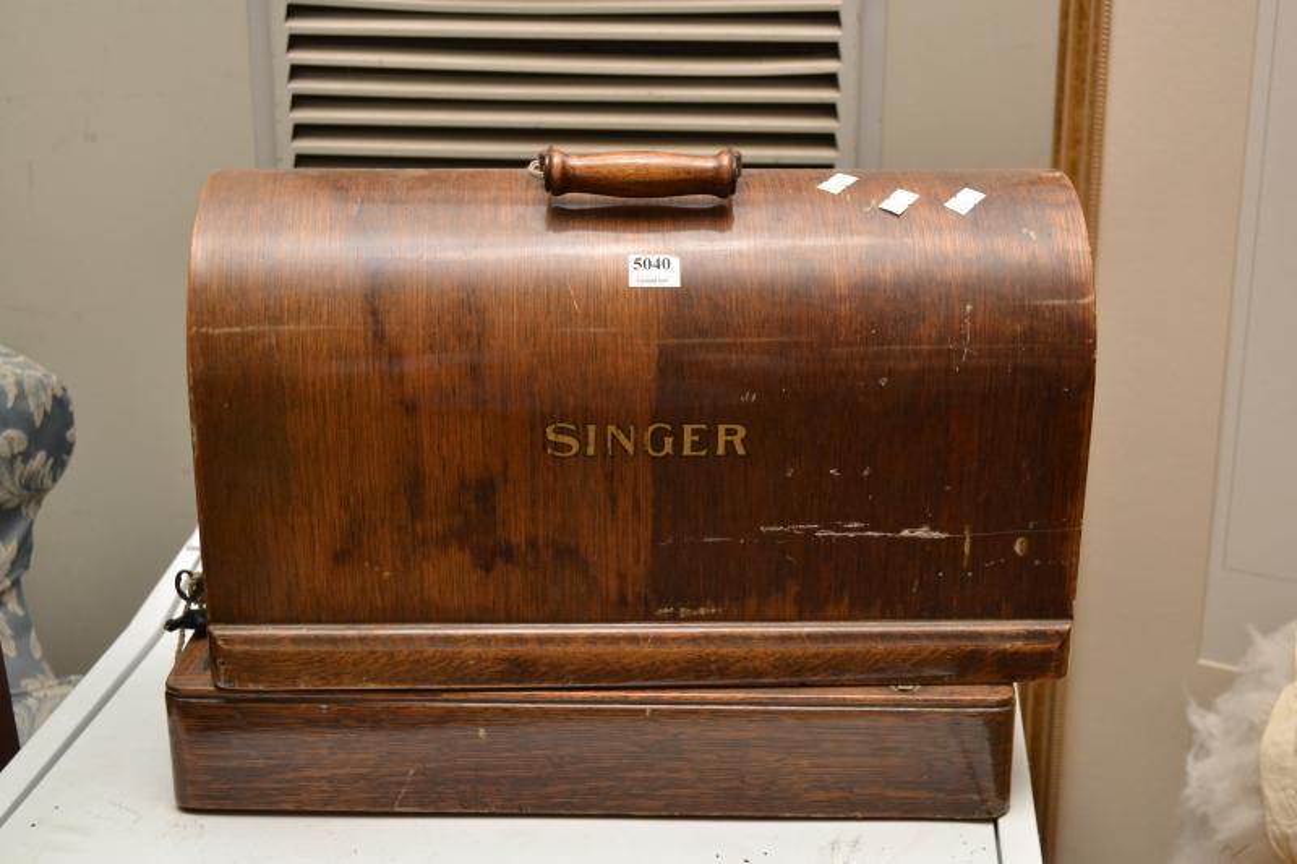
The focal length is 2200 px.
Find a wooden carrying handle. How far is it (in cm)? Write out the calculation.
Position in the image: (641, 174)
Endpoints: (540, 172), (741, 172)
Size in pixels = 741 - 540 = 201 px
Real size ≈ 11.6 cm
Distance from the camera = focal length × real size / size in pixels = 2200 × 11.6 / 201 = 127.0 cm
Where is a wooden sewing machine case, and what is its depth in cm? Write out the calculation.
Position in the image: (628, 488)
Endpoints: (200, 514), (1082, 456)
Size in pixels = √((1082 - 200)² + (514 - 456)²) = 884 px
Real size ≈ 51.1 cm
Distance from the camera = focal length × real size / size in pixels = 2200 × 51.1 / 884 = 127.2 cm
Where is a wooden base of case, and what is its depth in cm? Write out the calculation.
Position in the image: (589, 751)
Endpoints: (174, 744), (1010, 751)
Size in pixels = √((1010 - 174)² + (751 - 744)²) = 836 px
Real size ≈ 49.4 cm
Distance from the camera = focal length × real size / size in pixels = 2200 × 49.4 / 836 = 130.0 cm
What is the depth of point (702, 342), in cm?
124.1
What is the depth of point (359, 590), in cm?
128.6
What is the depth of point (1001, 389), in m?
1.246
